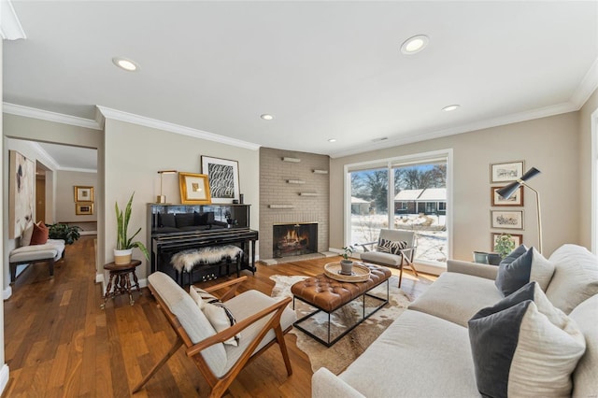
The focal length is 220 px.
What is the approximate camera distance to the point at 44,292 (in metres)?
3.06

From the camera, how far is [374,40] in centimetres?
167

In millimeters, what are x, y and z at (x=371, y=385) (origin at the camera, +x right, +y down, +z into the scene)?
(333, 858, 1030)

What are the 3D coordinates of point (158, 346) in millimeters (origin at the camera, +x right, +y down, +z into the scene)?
(-1252, 1310, 1993)

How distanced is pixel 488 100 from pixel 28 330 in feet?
18.0

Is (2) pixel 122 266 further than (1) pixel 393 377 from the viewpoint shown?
Yes

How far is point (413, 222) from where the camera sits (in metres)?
4.31

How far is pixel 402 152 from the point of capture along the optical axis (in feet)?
14.4

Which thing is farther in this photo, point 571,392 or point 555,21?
point 555,21

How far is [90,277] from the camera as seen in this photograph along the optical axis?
3746 mm

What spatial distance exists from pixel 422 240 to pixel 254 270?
314 centimetres

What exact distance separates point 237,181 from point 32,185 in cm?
406

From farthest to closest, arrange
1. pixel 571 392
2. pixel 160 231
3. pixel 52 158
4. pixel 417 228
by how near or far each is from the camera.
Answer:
pixel 52 158
pixel 417 228
pixel 160 231
pixel 571 392

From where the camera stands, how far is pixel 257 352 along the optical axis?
1.51 meters

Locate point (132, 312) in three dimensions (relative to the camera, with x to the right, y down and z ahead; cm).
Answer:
(-191, 130, 257)

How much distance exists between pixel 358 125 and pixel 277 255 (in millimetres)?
3270

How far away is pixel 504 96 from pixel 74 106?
5.18m

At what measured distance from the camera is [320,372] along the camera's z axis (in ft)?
3.27

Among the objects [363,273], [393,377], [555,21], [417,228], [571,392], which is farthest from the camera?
[417,228]

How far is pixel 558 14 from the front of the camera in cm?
145

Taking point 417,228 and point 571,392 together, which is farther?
point 417,228

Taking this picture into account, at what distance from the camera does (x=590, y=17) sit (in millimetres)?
1467

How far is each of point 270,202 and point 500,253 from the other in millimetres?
3902
